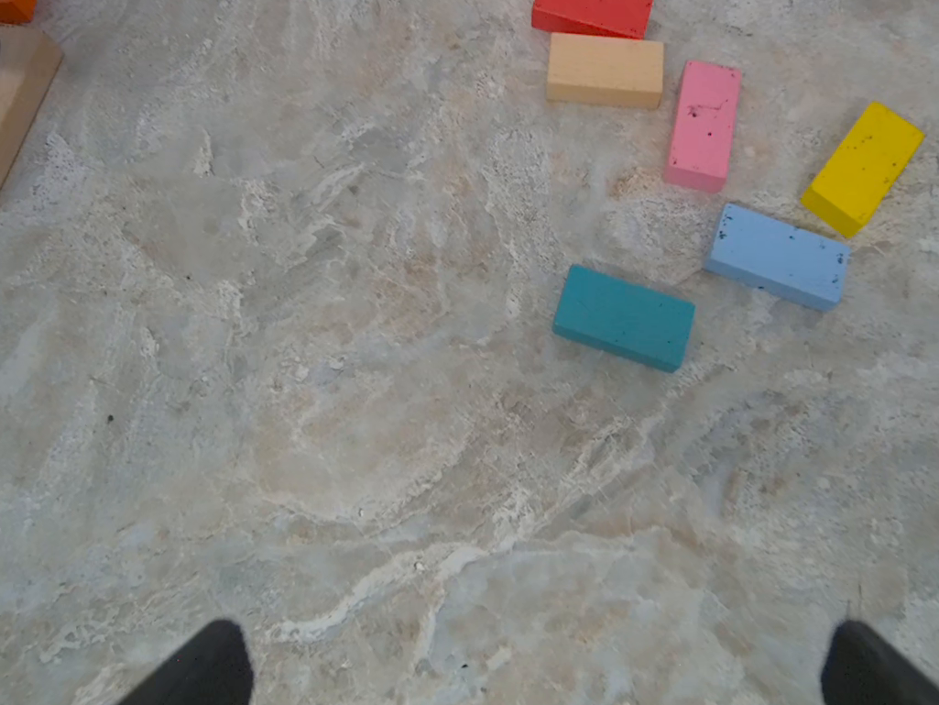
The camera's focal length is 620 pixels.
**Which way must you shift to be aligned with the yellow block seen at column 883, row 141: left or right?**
right

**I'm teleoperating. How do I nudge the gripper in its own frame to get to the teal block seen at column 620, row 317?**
right by 3.3 cm; down by 4.2 cm; forward by 18.6 cm

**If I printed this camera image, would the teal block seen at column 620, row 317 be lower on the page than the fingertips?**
no

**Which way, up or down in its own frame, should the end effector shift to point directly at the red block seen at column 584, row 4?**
up

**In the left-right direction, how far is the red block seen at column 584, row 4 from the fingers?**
right by 1.9 cm

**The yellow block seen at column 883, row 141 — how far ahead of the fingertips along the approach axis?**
24.6 cm

